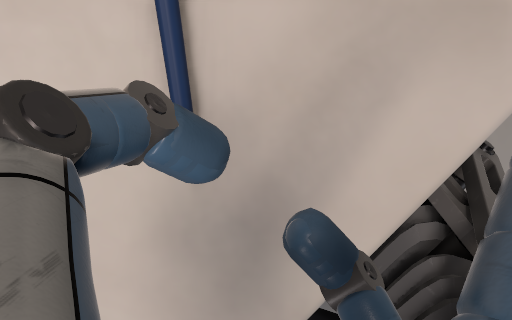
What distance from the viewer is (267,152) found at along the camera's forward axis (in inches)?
10.78

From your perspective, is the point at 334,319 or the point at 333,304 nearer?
the point at 333,304

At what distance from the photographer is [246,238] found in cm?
31.9

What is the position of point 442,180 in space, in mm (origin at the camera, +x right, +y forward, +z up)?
(125, 290, -14)

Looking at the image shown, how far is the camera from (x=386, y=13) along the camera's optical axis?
22.3 centimetres

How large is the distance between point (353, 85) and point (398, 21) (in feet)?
0.135

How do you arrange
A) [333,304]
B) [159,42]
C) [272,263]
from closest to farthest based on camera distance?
[333,304], [159,42], [272,263]

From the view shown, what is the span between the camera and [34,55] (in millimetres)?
236

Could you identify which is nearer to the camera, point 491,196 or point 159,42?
point 159,42

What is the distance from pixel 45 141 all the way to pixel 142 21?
179 millimetres

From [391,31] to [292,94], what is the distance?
0.062 m

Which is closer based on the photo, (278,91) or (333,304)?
(333,304)

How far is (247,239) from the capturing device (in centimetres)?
32.0

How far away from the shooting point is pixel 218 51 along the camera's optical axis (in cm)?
23.5

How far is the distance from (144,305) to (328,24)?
27.3 cm

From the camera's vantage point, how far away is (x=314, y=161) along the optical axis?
0.278 meters

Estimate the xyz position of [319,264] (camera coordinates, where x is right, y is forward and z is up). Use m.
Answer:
(0.017, 0.117, -0.028)

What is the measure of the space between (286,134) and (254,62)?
2.00 inches

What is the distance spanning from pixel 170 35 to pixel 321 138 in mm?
109

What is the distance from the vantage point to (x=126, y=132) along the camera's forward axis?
81mm

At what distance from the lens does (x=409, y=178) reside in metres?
0.286

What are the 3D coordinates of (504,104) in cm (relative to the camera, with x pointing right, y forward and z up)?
(14.6, 25.4, 3.3)

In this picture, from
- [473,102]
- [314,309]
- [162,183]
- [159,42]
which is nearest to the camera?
[159,42]
